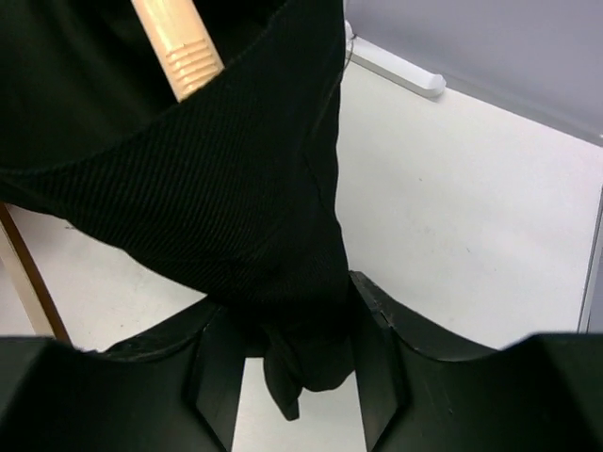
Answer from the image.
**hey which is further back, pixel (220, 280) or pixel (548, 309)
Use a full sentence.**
Of pixel (220, 280) and pixel (548, 309), the one with the larger depth is pixel (548, 309).

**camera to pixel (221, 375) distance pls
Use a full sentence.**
From the look of it, pixel (221, 375) is 3.5 inches from the camera.

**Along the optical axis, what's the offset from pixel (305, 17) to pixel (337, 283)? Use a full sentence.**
Pixel (337, 283) sits deeper in the scene than pixel (305, 17), by 1.8 inches.

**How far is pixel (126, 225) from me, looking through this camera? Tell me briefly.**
In camera coordinates, pixel (126, 225) has a depth of 2.8 inches.

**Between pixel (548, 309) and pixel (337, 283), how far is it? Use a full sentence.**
A straight line from pixel (337, 283) to pixel (548, 309) would be 20.9 inches long.

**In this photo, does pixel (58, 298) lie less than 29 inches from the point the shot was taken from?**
Yes.

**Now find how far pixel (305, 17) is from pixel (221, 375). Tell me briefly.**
The estimated distance from pixel (305, 17) to pixel (221, 375) is 3.3 inches.

